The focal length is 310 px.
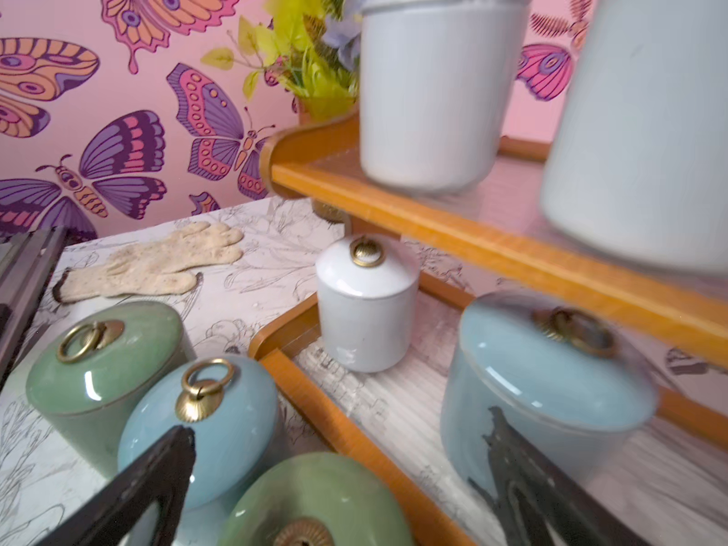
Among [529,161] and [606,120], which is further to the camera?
[529,161]

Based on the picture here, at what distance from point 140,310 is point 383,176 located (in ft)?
0.57

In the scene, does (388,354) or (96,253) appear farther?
(96,253)

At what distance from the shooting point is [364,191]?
156mm

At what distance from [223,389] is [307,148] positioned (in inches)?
5.76

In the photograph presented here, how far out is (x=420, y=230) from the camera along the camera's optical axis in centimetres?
13.5

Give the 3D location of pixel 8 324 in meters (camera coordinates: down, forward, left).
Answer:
(0.052, 0.296, 0.381)

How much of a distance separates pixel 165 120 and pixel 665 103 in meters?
0.60

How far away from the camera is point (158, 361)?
0.539 feet

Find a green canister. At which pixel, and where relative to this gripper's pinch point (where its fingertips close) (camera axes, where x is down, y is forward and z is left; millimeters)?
(320,491), offset (31, 25, 10)

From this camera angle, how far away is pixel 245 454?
0.440 feet

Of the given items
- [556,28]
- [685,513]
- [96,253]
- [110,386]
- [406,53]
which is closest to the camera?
[406,53]

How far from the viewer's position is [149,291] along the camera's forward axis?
1.104 ft

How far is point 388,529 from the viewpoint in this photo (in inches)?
4.58

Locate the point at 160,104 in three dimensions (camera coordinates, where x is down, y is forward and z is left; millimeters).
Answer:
(-257, 470, 333)

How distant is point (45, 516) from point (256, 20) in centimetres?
61.9

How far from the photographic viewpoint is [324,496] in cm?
12.0

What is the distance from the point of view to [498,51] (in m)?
0.13
